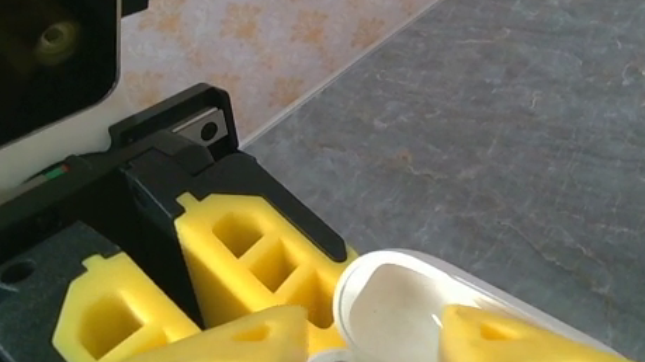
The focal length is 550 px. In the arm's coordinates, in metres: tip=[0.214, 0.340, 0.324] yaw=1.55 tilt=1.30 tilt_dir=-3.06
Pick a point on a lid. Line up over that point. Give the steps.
Lid: at (394, 292)
Going straight down, the gripper lands at: (382, 337)
Gap right in the image: about 0.004 m
Gap up in the image: about 0.007 m
Image right, in the arm's axes = (cos(yaw), sin(yaw)) = (cos(1.55), sin(1.55)) = (0.021, 1.000)
Image up, in the arm's axes = (-sin(yaw), cos(yaw)) = (-1.000, 0.021)
Move = gap right * image right + gap up * image up = 0.004 * (0.021, 1.000) + 0.007 * (-1.000, 0.021) = (-0.007, 0.004) m
Goal = tip + move = (0.214, 0.340) + (-0.007, 0.004) = (0.207, 0.344) m
Distance to move = sqrt((-0.007)^2 + 0.004^2) = 0.008 m
Lined up before the move (within 0.02 m)? 0.008 < 0.02, so yes
